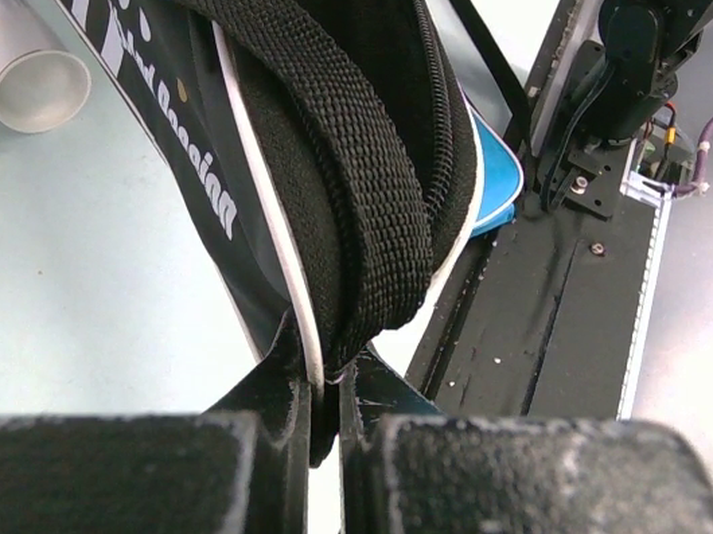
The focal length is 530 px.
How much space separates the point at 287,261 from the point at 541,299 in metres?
0.32

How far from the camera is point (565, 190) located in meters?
0.42

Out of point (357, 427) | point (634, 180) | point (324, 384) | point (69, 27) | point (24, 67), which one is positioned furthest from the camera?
point (634, 180)

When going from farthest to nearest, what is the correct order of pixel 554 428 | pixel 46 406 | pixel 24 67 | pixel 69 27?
pixel 69 27, pixel 24 67, pixel 46 406, pixel 554 428

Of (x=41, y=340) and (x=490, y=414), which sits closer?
(x=41, y=340)

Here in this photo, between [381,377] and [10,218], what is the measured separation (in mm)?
336

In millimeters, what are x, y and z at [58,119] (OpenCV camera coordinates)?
(-215, -107, 367)

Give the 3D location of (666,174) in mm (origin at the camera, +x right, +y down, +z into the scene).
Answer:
(268, -80, 461)

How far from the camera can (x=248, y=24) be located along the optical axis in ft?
0.32

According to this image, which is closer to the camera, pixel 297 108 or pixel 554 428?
pixel 554 428

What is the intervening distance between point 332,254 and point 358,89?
0.03 meters

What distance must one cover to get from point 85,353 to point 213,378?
7.7cm

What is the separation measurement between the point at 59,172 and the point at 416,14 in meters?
0.32

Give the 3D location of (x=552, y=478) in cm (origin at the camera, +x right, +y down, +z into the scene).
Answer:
(1.2, 1.3, 3.3)

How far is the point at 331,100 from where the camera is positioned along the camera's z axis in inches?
3.78

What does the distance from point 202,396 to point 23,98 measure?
23.5 cm

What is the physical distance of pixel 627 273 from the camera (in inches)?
16.05

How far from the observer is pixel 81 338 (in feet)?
1.02

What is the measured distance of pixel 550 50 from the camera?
0.51 meters

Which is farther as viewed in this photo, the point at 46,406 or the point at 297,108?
the point at 46,406

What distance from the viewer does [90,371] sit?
0.30 meters

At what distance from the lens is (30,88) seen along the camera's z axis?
13.42 inches

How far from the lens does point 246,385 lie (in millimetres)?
91
